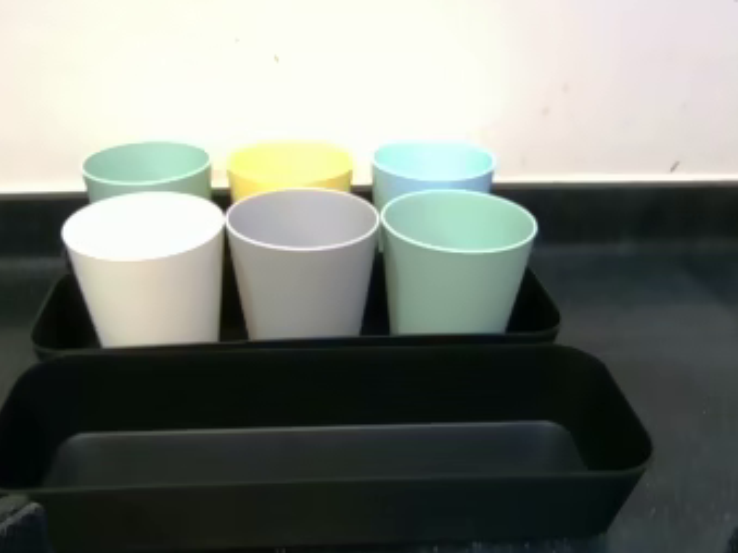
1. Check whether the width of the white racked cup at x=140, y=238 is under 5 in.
yep
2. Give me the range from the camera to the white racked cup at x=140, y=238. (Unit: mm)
357 mm
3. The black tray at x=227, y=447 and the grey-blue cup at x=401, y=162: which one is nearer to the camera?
the black tray
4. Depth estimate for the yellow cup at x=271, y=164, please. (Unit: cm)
42.7 cm
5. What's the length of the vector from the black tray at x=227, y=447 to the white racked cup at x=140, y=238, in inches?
4.5 in
